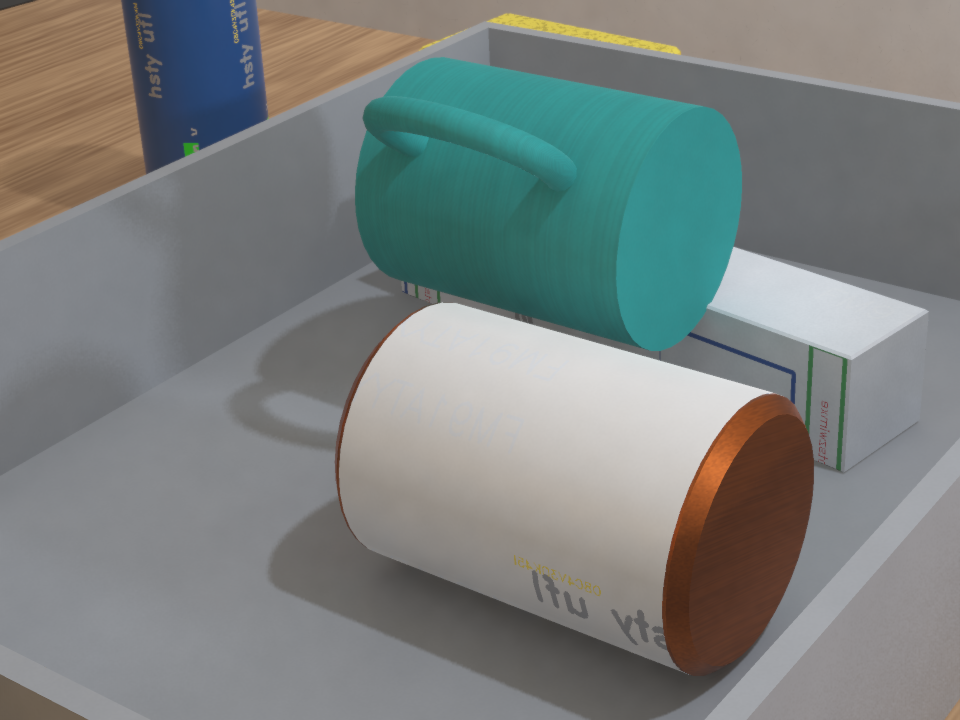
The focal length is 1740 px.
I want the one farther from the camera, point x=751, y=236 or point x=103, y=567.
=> point x=751, y=236
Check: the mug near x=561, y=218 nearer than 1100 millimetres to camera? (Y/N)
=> Y.
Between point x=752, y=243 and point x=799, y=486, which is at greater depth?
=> point x=752, y=243
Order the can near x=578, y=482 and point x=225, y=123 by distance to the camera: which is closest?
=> can near x=578, y=482
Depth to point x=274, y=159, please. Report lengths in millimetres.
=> 622
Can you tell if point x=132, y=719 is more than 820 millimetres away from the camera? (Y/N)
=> N.
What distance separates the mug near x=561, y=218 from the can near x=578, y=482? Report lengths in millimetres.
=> 105
